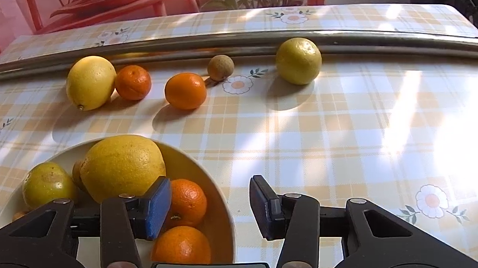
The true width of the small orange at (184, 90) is 40 millimetres.
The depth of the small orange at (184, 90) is 275 millimetres.
